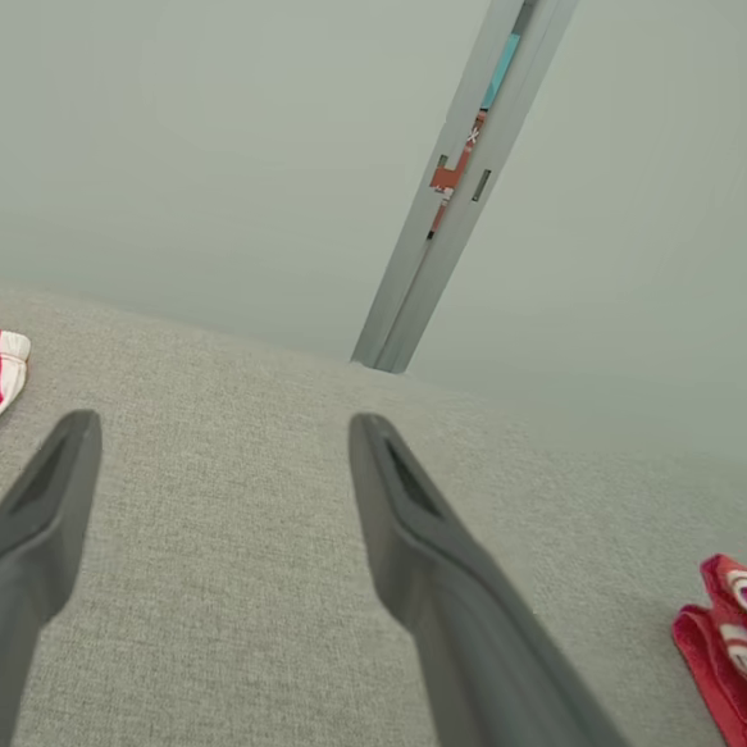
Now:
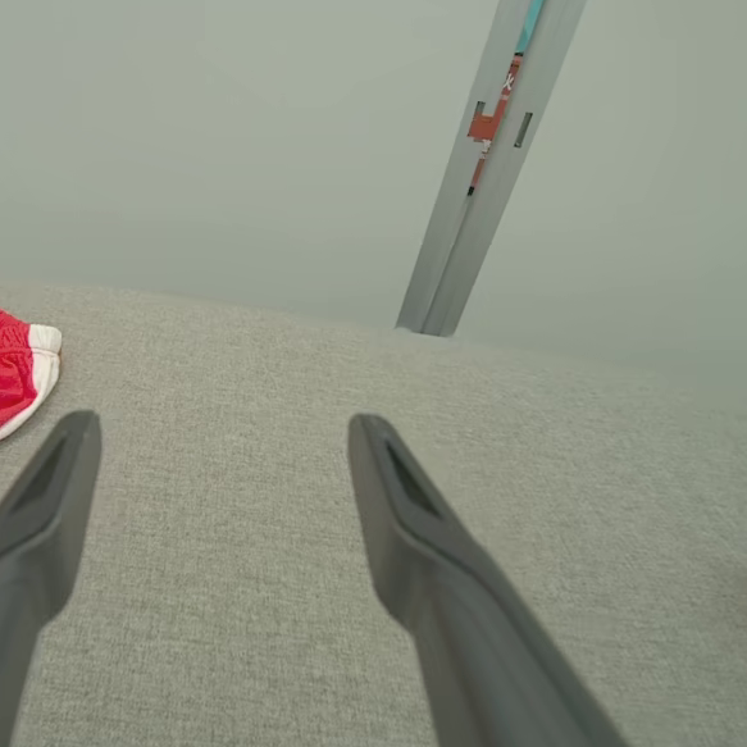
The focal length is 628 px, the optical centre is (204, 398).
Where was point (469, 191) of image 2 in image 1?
[428, 237]
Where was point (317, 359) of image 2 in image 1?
[273, 385]
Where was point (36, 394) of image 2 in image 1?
[2, 398]
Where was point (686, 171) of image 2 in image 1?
[626, 236]
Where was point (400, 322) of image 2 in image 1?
[354, 356]
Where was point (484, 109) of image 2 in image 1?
[447, 162]
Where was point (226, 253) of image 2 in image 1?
[194, 275]
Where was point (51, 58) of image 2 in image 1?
[38, 72]
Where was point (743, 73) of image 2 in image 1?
[682, 152]
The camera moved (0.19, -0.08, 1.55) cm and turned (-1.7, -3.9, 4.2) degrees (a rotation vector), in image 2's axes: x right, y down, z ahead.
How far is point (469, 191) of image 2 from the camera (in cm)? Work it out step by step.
Same point in image 1: (428, 237)
Lens distortion: small
Without the rotation = (428, 237) rotated by (1.7, 3.9, -4.2) degrees = (466, 194)
Shift in x = 466 - 469 = -3 px, too small to triangulate
Depth ≈ 68.3 cm
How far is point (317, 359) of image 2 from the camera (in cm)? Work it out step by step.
Same point in image 1: (273, 385)
Lens distortion: small
Without the rotation = (273, 385) rotated by (1.7, 3.9, -4.2) degrees = (315, 359)
Shift in x = 315 - 317 = -2 px, too small to triangulate
Depth ≈ 38.7 cm
